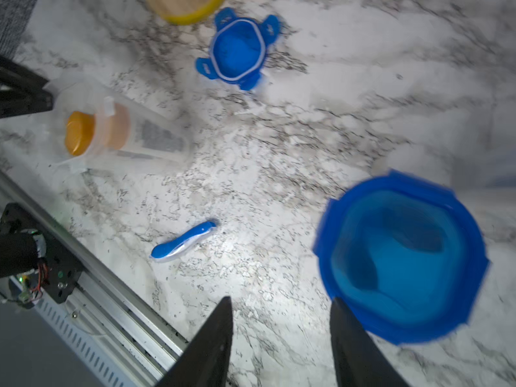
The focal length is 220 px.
In gripper-forward terms, how far away is the blue lid at (x=243, y=38) from the tips in inches?
Around 12.1 inches.

quick one: wrist camera frame, up or down for the fingers to point at the blue lid at (x=243, y=38)
Up.

How far do I need to slide sideways to line up with the blue lid at (x=243, y=38) in inches?
2.3 inches to the left.

